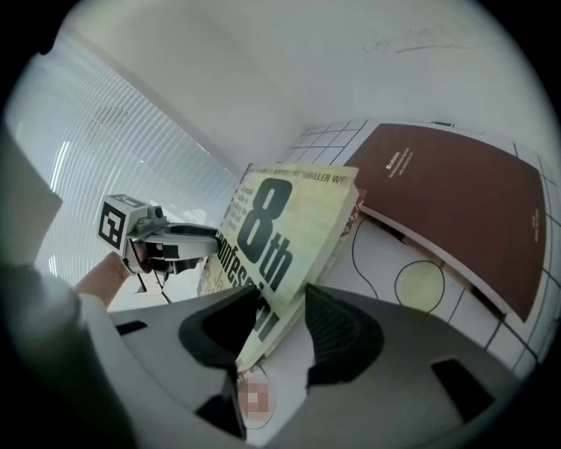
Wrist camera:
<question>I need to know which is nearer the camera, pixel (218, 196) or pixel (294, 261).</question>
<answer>pixel (294, 261)</answer>
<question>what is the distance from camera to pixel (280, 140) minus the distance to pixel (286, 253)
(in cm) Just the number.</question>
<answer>29.3</answer>
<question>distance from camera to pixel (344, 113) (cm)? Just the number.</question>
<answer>26.3</answer>
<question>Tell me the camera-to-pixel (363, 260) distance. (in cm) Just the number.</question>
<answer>12.1</answer>
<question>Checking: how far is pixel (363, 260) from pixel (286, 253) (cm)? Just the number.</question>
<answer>8.6</answer>
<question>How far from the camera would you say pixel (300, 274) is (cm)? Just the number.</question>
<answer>8.7</answer>
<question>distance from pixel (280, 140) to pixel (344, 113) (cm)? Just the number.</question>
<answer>20.8</answer>
